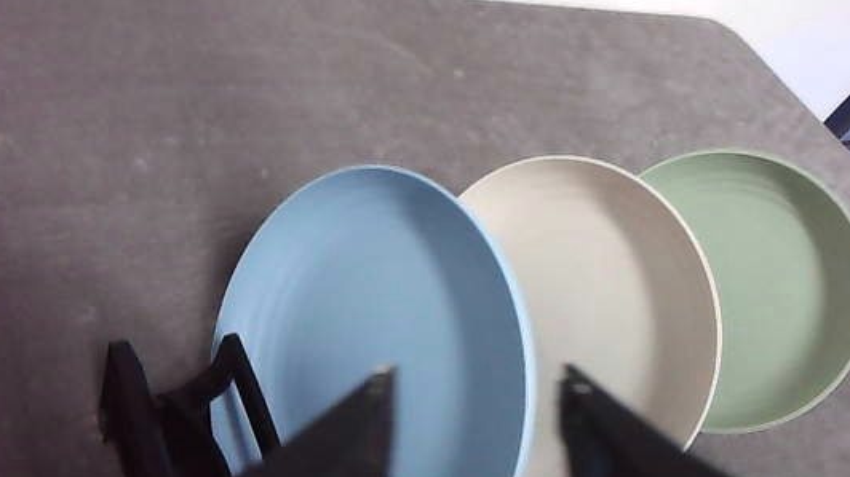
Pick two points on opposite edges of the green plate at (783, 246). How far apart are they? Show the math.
True size ≈ 17.7 cm
Edges: (738, 152), (804, 411)
Size in pixels = √((804 − 738)² + (411 − 152)²) = 267 px
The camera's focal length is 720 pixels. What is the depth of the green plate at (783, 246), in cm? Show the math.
Distance from the camera = focal length × true size / size in pixels = 720 × 17.7 / 267 = 47.7 cm
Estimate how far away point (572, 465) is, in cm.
12.0
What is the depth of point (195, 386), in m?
0.37
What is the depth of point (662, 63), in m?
0.91
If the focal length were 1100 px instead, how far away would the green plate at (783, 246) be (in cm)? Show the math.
Distance from the camera = focal length × true size / size in pixels = 1100 × 17.7 / 267 = 72.9 cm
